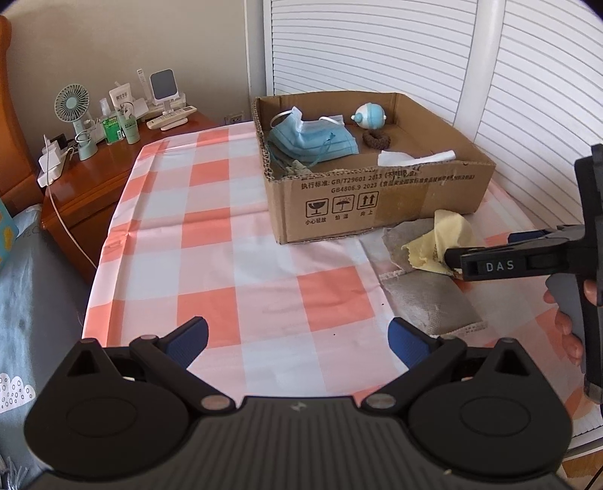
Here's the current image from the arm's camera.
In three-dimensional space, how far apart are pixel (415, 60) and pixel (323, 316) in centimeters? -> 56.8 cm
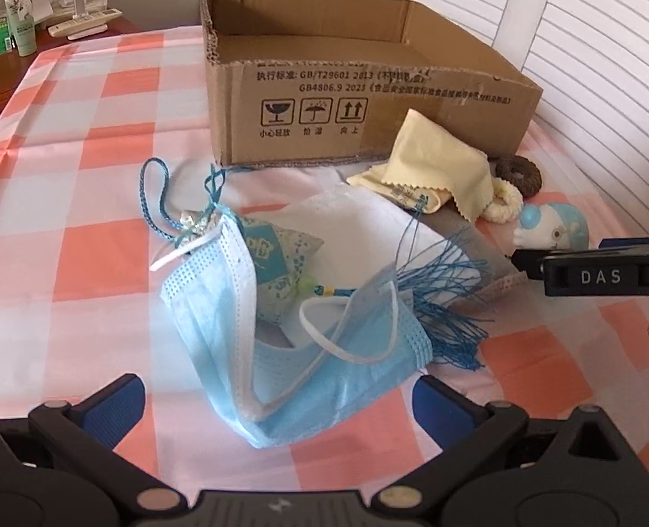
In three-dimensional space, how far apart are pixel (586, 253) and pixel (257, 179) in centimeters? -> 20.4 cm
